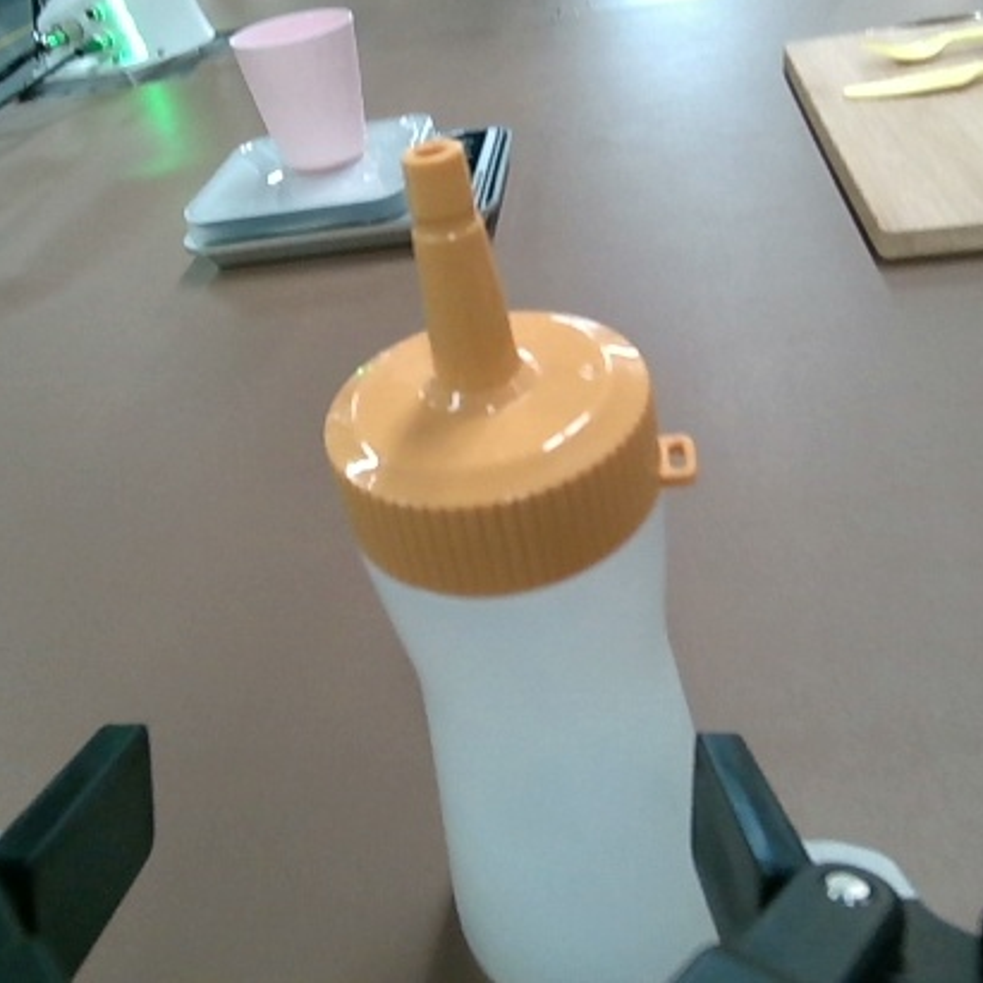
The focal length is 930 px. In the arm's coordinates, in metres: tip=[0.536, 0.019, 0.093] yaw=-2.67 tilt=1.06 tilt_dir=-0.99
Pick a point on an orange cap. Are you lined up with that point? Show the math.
Orange cap: pixel (498, 455)
Where the gripper would land if lowered vertically: (463, 831)
Gap right in the picture ≈ 0.024 m
Gap up in the picture ≈ 0.005 m
Picture right, in the arm's axes = (cos(yaw), sin(yaw)) = (cos(-2.67), sin(-2.67)) = (-0.891, -0.454)
Picture up, in the arm's axes = (-sin(yaw), cos(yaw)) = (0.454, -0.891)
Move = gap right * picture right + gap up * picture up = 0.024 * (-0.891, -0.454) + 0.005 * (0.454, -0.891) = (-0.019, -0.015) m
Target = tip + move = (0.536, 0.019) + (-0.019, -0.015) = (0.517, 0.004) m
Distance to move = sqrt((-0.019)^2 + (-0.015)^2) = 0.024 m
Lined up (within 0.02 m)? 0.024 >= 0.02, so no
